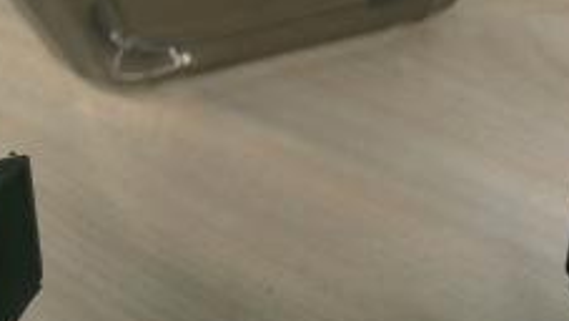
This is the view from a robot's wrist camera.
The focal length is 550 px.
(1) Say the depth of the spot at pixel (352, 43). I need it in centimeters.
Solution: approx. 15.8 cm
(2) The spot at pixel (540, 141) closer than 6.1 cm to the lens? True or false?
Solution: false
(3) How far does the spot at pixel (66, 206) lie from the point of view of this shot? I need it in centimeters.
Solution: approx. 13.4 cm
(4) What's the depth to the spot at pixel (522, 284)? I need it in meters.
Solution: approx. 0.126 m
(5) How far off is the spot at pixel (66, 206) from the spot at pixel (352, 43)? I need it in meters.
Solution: approx. 0.091 m
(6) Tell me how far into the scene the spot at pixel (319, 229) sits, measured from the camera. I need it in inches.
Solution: approx. 5.2 in
